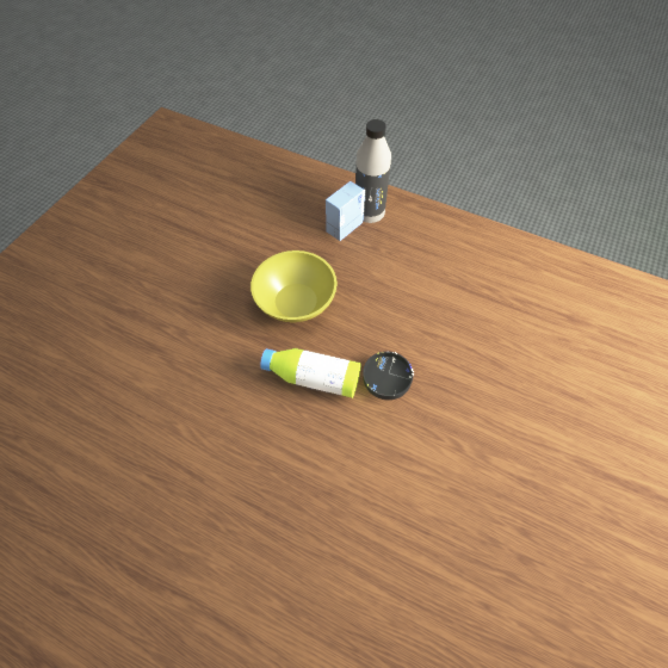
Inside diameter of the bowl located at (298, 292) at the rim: 12 cm
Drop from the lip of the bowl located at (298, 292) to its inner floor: 4 cm
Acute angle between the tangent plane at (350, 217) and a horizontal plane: 90 degrees
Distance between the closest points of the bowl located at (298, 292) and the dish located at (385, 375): 10 cm
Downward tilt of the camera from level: 59 degrees
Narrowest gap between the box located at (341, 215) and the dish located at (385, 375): 24 cm
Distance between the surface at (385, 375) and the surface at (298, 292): 20 cm
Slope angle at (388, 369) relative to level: 0 degrees
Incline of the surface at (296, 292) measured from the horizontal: 0 degrees
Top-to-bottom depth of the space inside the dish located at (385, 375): 1 cm
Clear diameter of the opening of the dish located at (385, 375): 7 cm
